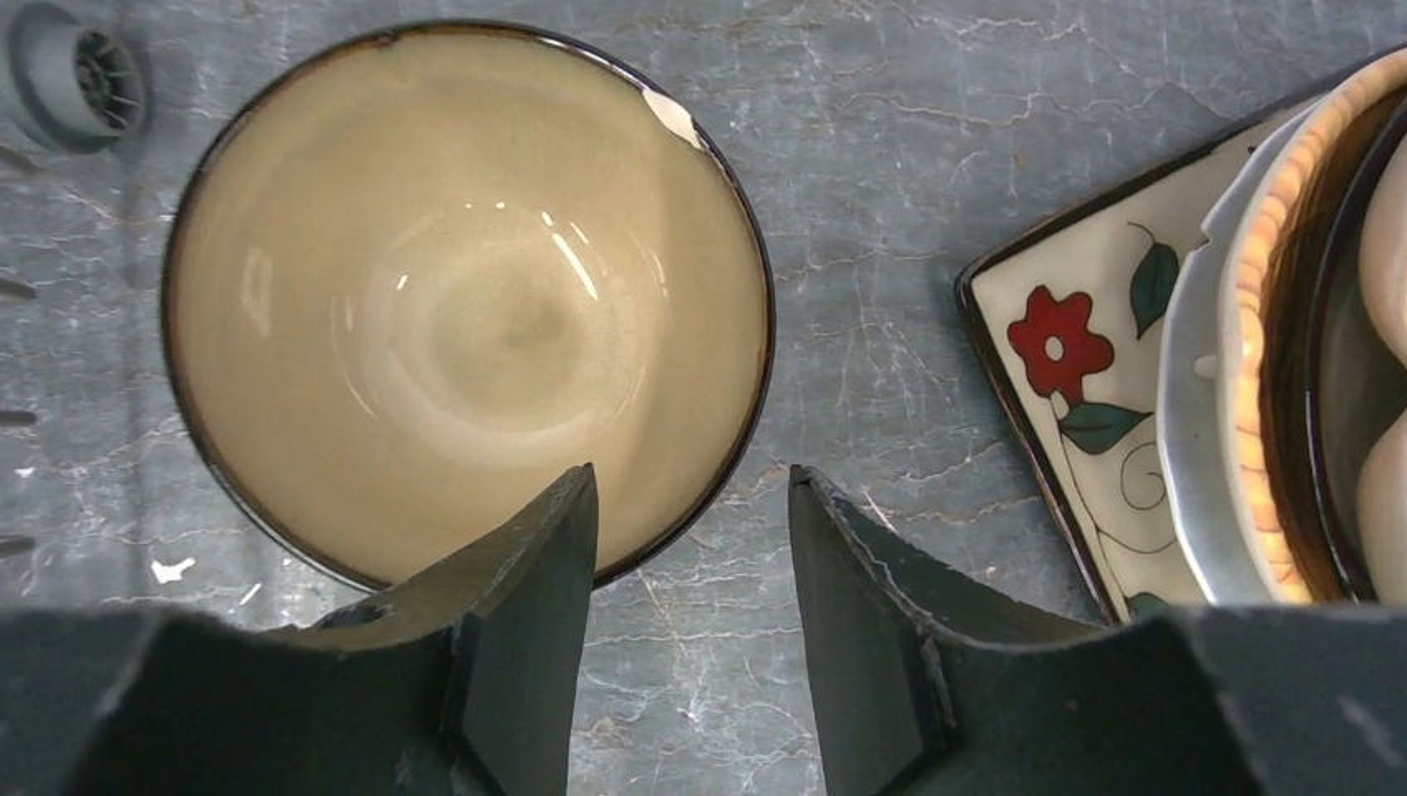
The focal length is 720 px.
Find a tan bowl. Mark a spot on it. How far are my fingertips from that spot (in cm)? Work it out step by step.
Where the fingertips would meet: pixel (692, 481), depth ≈ 15.0 cm
Tan bowl: pixel (467, 294), depth ≈ 20.4 cm
Ahead = object depth - fingertip depth = 20.4 - 15.0 = 5.4 cm
Right of the fingertips ≈ -6.5 cm
Down from the fingertips ≈ -4.7 cm
Total distance = sqrt(ahead^2 + right^2 + down^2) = sqrt(5.4^2 + (-6.5)^2 + (-4.7)^2) = 9.7 cm
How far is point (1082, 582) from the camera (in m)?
0.252
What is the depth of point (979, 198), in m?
0.247
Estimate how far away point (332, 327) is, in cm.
17.9
